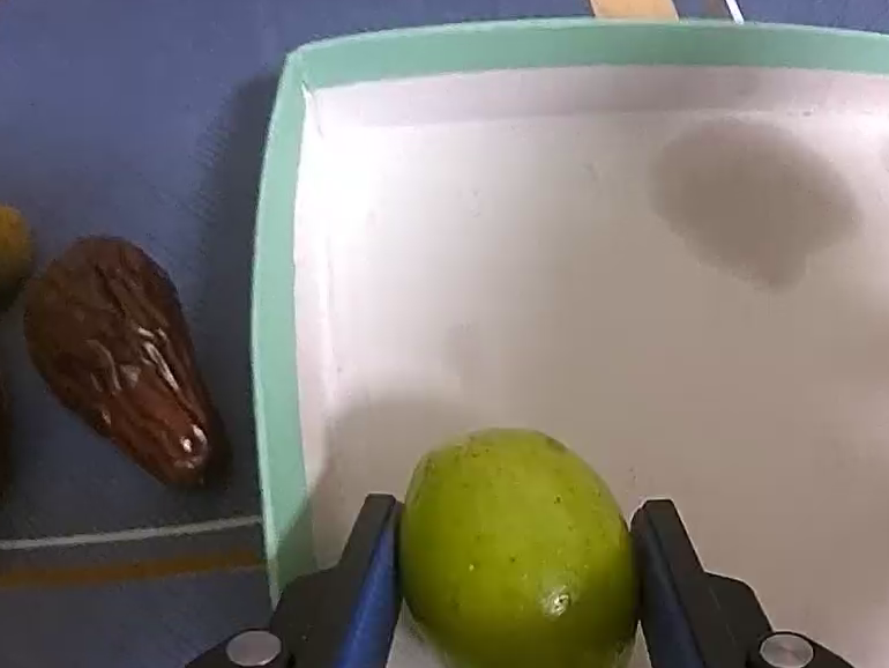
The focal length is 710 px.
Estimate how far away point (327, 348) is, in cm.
14.5
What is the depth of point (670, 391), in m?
0.15
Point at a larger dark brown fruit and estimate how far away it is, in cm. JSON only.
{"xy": [104, 320], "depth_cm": 11.9}
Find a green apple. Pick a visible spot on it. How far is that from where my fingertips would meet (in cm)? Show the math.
Where the fingertips would meet: pixel (508, 512), depth ≈ 13.1 cm
Green apple: pixel (514, 555), depth ≈ 9.5 cm
Ahead = object depth - fingertip depth = 9.5 - 13.1 = -3.6 cm
Right of the fingertips ≈ 0.1 cm
Down from the fingertips ≈ -0.3 cm
Distance = √(ahead² + right² + down²) = √((-3.6)² + 0.1² + (-0.3)²) = 3.6 cm
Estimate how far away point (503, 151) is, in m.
0.17
